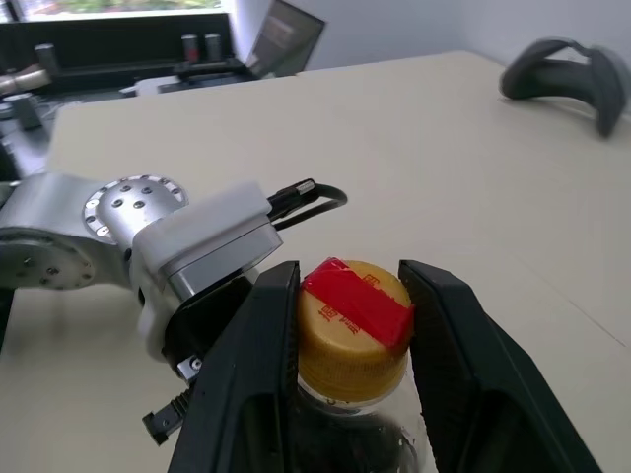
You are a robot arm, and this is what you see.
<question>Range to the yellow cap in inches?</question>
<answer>3.2 inches</answer>
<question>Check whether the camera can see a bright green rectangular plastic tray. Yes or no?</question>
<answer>No</answer>
